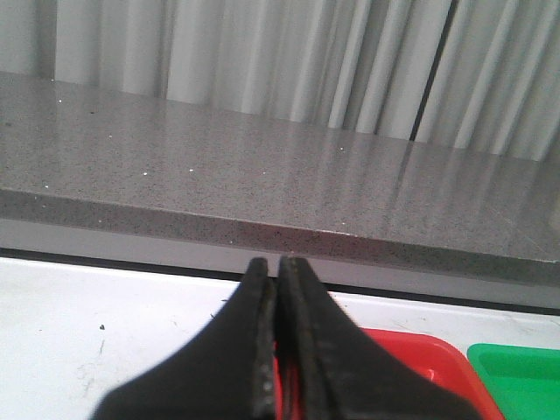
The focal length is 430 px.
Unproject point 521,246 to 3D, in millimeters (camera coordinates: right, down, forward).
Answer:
(365, 84, 655)

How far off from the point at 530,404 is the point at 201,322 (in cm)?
38.0

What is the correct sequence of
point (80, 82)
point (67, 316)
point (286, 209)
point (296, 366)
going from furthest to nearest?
point (80, 82) > point (286, 209) > point (67, 316) > point (296, 366)

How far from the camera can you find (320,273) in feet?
2.02

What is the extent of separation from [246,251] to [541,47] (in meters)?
1.04

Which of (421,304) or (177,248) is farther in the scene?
(421,304)

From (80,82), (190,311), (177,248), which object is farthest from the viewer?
(80,82)

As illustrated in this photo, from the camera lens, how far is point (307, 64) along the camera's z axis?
1132 millimetres

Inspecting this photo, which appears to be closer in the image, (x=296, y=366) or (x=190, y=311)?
(x=296, y=366)

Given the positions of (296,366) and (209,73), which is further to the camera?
(209,73)

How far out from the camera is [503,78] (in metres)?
1.20

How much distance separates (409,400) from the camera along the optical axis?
60mm

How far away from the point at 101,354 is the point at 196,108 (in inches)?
31.05

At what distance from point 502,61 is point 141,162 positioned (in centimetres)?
101.5

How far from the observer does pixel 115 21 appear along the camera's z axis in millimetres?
1082

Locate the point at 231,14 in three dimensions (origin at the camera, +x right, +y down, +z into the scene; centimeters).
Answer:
(-12.6, -45.1, 110.4)

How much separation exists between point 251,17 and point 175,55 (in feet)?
0.72

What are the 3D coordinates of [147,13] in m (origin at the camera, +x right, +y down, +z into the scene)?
(-0.333, -0.442, 1.080)

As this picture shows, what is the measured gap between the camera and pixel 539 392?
49.7cm

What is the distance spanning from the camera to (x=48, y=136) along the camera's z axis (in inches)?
28.58

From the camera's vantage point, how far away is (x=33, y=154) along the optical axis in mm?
646

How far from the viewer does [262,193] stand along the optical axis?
0.66m

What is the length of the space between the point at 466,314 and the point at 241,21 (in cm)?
85.8
